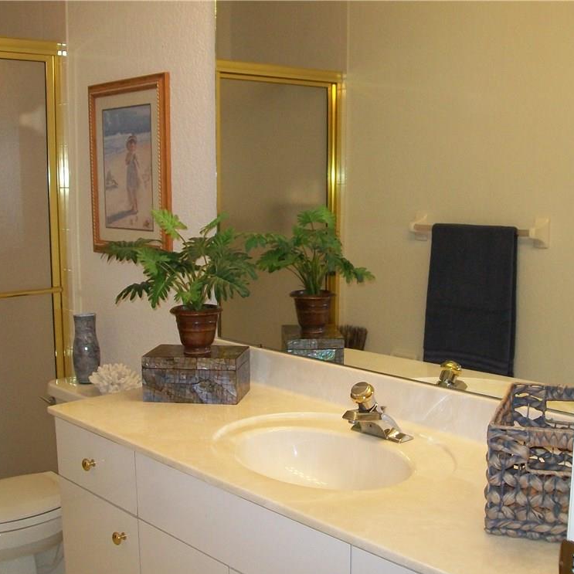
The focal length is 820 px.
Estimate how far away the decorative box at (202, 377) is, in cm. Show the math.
Endpoints: (141, 373), (250, 373)
Physical size: about 29.6 cm
Size in pixels = 250 - 141 = 109 px
Depth = focal length * physical size / size in pixels = 820 * 29.6 / 109 = 222.7 cm
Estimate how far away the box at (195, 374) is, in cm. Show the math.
Endpoints: (141, 373), (250, 373)
Physical size: about 29.6 cm
Size in pixels = 250 - 141 = 109 px
Depth = focal length * physical size / size in pixels = 820 * 29.6 / 109 = 222.7 cm
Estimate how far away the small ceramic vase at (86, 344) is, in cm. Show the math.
Endpoints: (86, 313), (86, 384)
Physical size: about 24.5 cm
Size in pixels = 384 - 313 = 71 px
Depth = focal length * physical size / size in pixels = 820 * 24.5 / 71 = 283.0 cm
